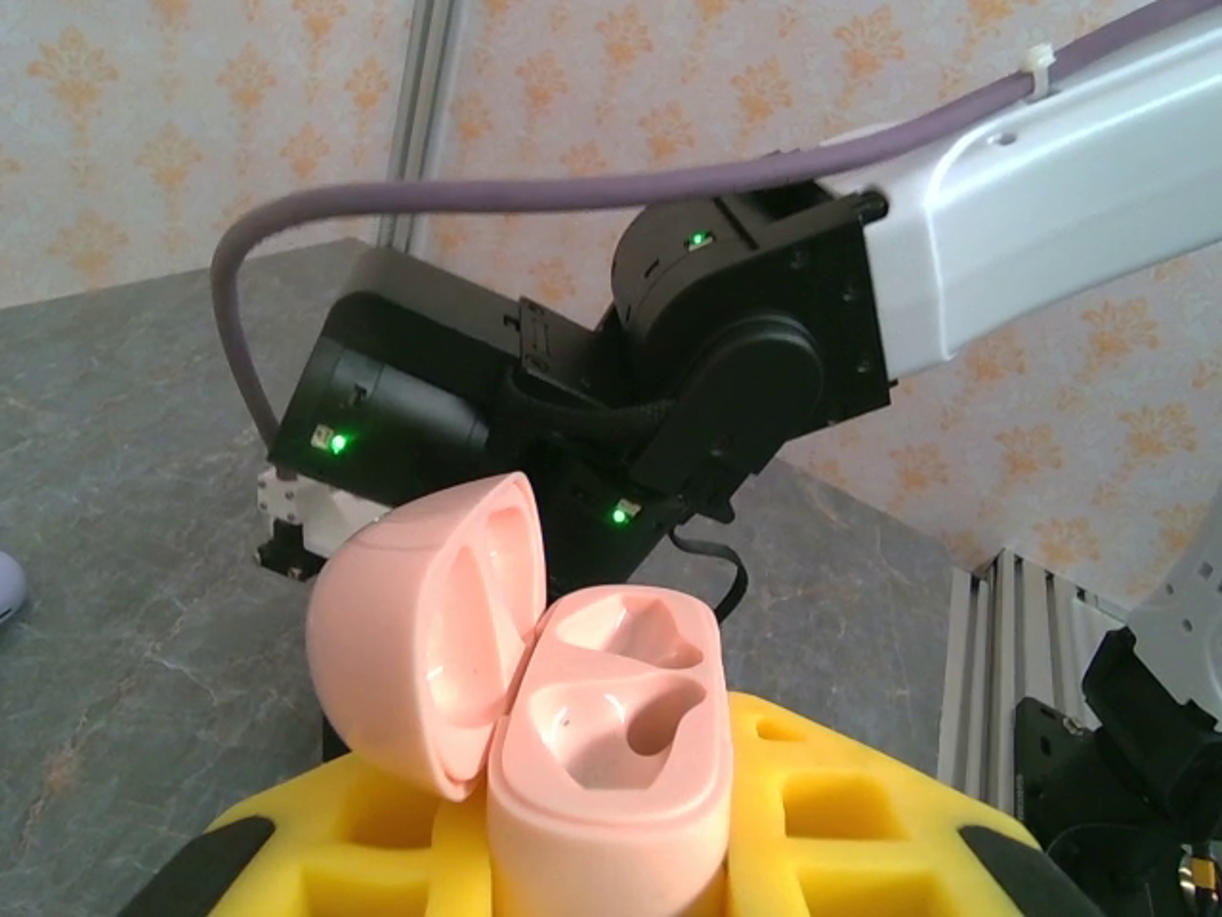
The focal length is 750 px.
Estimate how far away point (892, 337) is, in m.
0.20
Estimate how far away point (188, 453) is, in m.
0.47
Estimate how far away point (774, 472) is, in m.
0.70
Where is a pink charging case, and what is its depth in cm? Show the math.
Location: (611, 767)
Edge pixels: (319, 695), (726, 695)
Apparent size = 726 - 319 = 407 px
True size ≈ 3.7 cm
Depth = focal length · true size / apparent size = 750 · 3.7 / 407 = 6.8 cm
